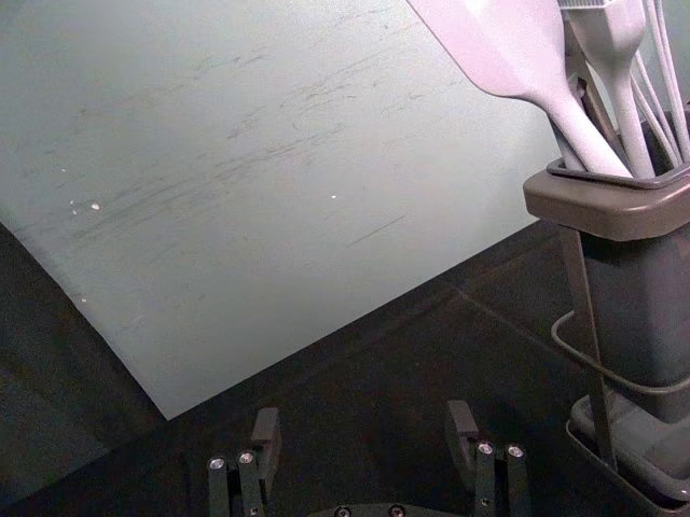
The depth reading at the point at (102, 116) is 558mm.
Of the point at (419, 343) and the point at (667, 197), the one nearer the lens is the point at (667, 197).
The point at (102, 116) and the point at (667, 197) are 623mm apart.
